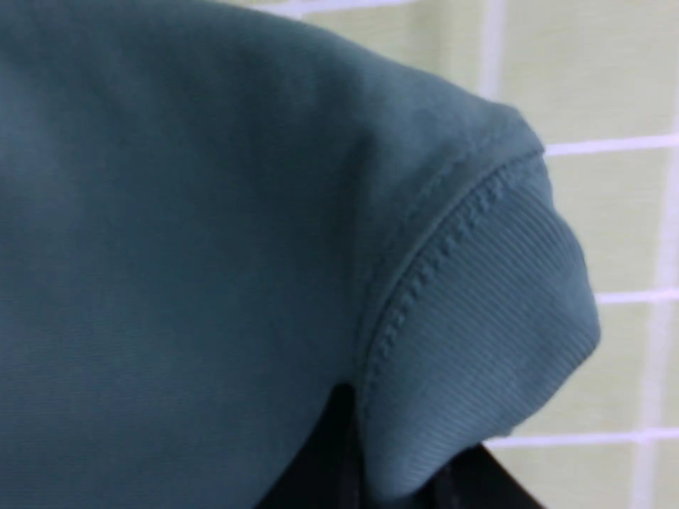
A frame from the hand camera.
what is distance between pixel (285, 49) and pixel (671, 224)
a) 11.0 cm
b) 75.6 cm
c) 39.8 cm
d) 20.9 cm
-> a)
35 cm: is pixel (280, 416) farther than that from the camera?
a) No
b) Yes
-> a)
does the camera sit more than 30 cm from pixel (281, 363)
a) No
b) Yes
-> a)
distance from camera to pixel (426, 33)?
a) 25.0 cm
b) 16.5 cm
-> b)
